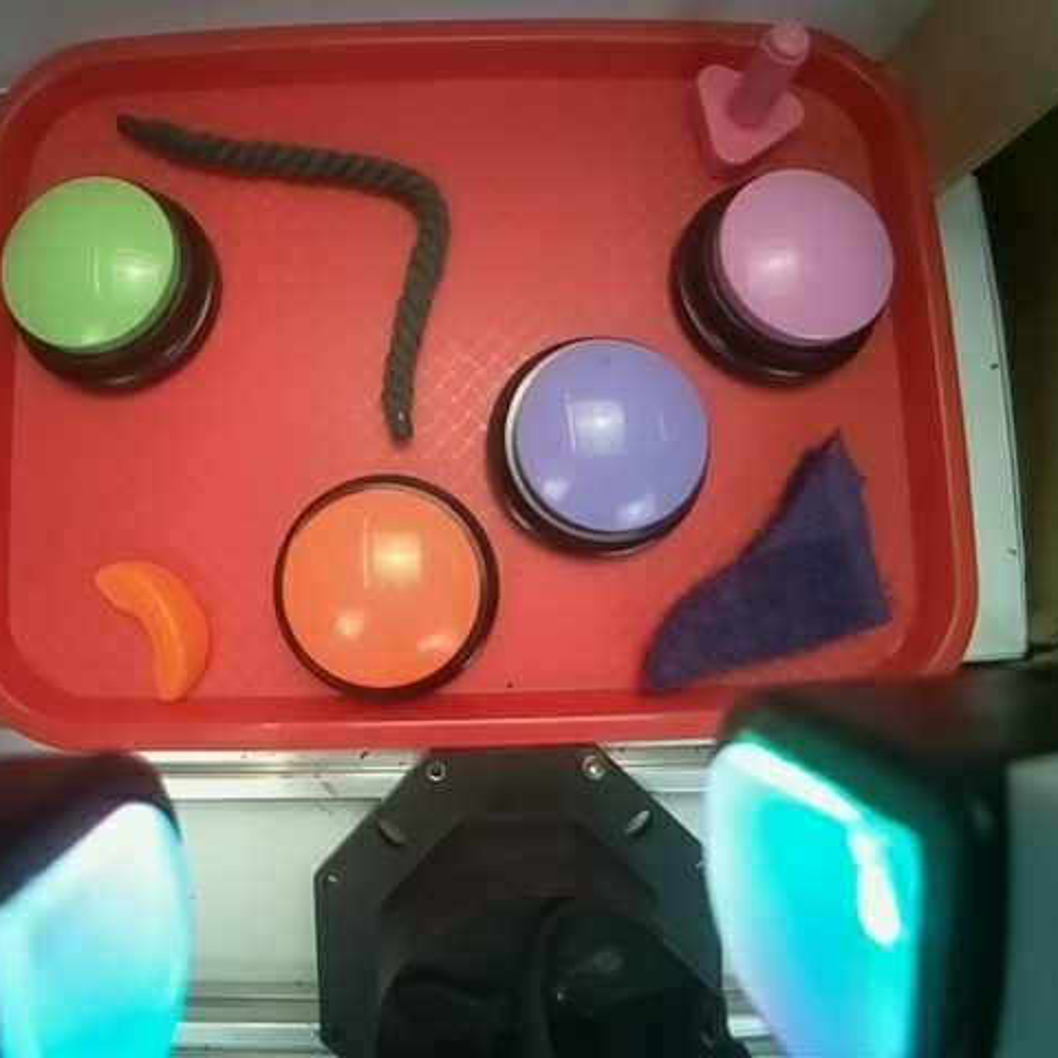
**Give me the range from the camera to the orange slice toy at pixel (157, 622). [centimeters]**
27 centimeters.

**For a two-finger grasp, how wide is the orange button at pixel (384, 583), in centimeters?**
8 centimeters.

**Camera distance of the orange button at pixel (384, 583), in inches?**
10 inches.

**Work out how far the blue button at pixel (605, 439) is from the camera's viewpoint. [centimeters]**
26 centimeters.

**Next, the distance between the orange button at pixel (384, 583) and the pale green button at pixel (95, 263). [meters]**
0.17 meters.

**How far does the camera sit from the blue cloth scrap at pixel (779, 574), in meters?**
0.28 meters.

